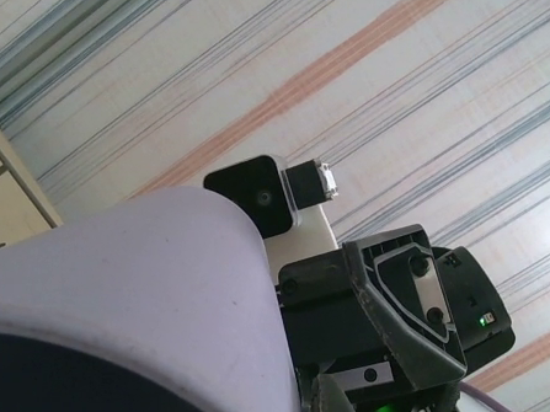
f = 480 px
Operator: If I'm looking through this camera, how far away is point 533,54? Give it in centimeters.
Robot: Close to 66.4 centimeters.
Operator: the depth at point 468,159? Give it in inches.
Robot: The depth is 27.0 inches.
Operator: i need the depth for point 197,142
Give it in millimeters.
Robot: Close to 724 millimeters.
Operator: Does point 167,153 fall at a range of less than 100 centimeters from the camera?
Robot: Yes.
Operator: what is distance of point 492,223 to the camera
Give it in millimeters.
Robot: About 689 millimeters from the camera.
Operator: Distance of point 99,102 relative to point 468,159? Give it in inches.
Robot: Best guess: 21.7 inches.
